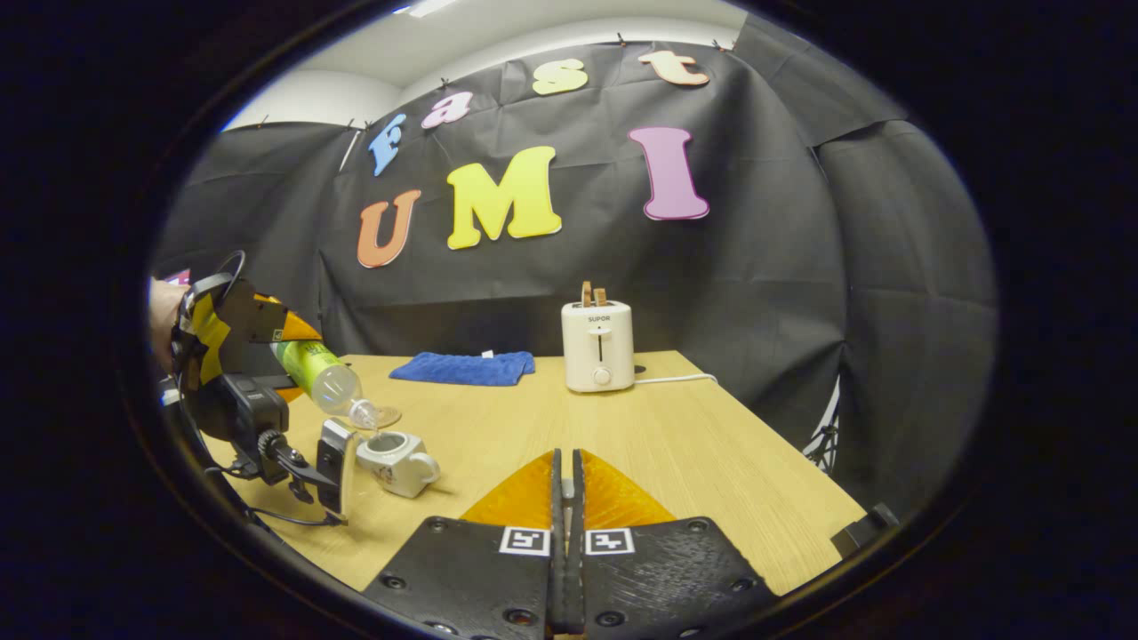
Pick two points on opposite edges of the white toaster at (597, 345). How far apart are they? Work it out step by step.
Real span ≈ 12.2 cm
Endpoints: (564, 348), (632, 343)
Span in the image = √((632 - 564)² + (348 - 343)²) = 68 px
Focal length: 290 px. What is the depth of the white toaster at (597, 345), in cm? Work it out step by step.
Depth = focal length × real span / span in the image = 290 × 12.2 / 68 = 52.0 cm
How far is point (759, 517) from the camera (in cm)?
15.8
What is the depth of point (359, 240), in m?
0.95
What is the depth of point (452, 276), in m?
0.84
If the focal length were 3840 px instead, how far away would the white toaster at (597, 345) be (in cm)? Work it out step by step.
Depth = focal length × real span / span in the image = 3840 × 12.2 / 68 = 688.9 cm
